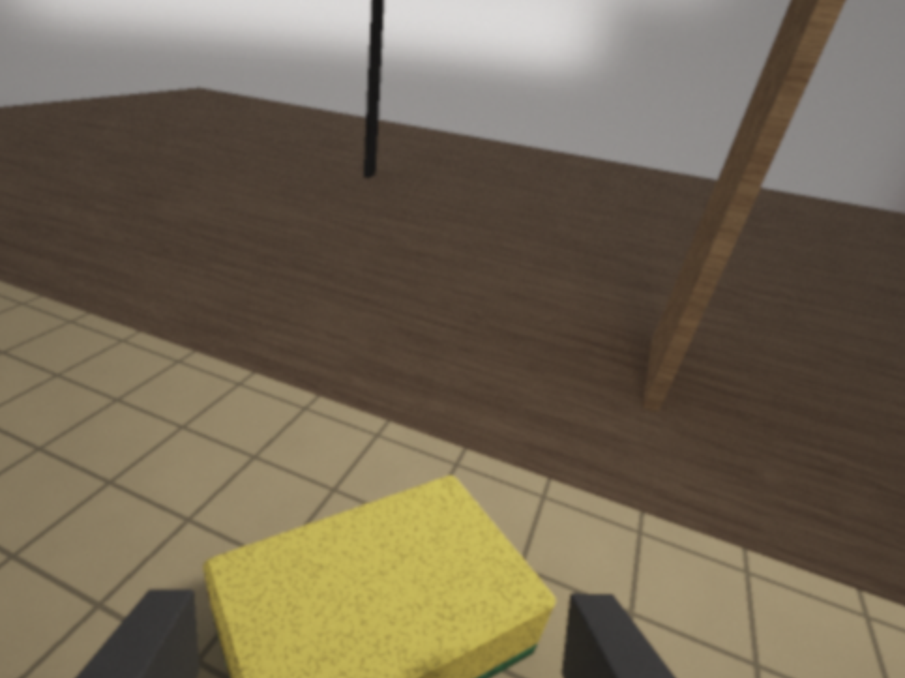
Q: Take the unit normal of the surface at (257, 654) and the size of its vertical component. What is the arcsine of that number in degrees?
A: 90°.
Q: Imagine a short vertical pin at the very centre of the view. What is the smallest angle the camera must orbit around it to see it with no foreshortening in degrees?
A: 29°.
